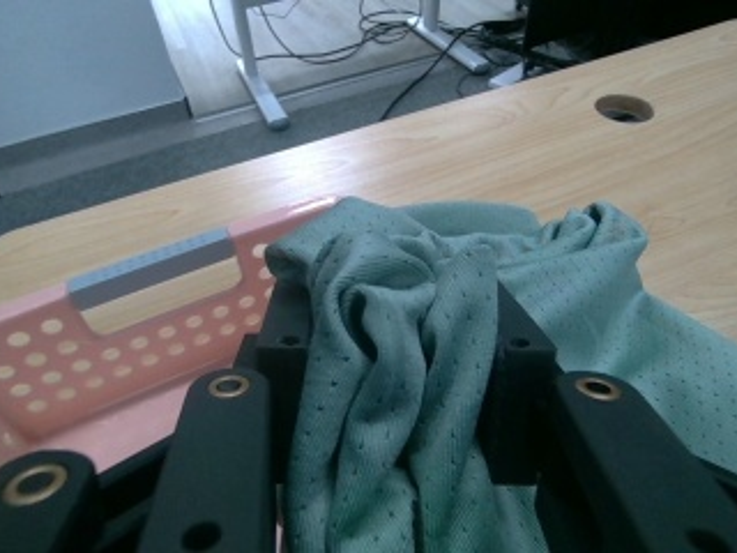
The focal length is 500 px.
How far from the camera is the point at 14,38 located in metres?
1.33

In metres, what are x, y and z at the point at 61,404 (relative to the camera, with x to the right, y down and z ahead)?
(-0.164, 0.068, 0.256)

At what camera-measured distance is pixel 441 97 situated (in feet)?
5.67

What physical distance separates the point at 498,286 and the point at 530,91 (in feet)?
1.50

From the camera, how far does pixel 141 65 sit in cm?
152.8

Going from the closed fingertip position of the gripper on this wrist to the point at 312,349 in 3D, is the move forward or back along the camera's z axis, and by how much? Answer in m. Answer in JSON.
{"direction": "back", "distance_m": 0.036}

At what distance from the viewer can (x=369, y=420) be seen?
0.08 meters

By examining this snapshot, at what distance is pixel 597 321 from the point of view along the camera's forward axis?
0.10 metres

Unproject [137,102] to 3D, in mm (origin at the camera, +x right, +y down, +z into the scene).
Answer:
(-761, -572, 1597)

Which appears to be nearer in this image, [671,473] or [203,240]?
[671,473]

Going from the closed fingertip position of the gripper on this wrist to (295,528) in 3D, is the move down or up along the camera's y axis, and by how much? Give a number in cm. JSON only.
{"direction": "down", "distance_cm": 3.0}

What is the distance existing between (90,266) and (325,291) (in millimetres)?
331

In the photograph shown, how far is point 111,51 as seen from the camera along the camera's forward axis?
4.800ft

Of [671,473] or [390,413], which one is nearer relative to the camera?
[671,473]

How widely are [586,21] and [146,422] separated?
5.954 ft

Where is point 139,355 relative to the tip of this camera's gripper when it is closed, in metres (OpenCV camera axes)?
(-0.127, 0.035, 0.148)

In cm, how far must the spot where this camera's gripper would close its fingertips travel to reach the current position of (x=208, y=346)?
19.5

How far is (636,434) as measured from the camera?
0.201 ft

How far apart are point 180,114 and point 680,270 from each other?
168.1 centimetres

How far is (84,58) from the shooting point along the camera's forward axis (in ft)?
4.73

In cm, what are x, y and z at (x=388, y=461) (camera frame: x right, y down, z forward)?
(0.3, 2.8, 7.5)

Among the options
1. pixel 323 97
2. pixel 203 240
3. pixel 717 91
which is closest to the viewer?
pixel 203 240

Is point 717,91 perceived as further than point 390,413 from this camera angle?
Yes

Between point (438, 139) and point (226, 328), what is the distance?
0.857 ft

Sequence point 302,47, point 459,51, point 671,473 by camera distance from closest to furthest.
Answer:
point 671,473, point 459,51, point 302,47

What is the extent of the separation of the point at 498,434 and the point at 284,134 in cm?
164.5

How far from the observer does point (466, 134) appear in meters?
0.45
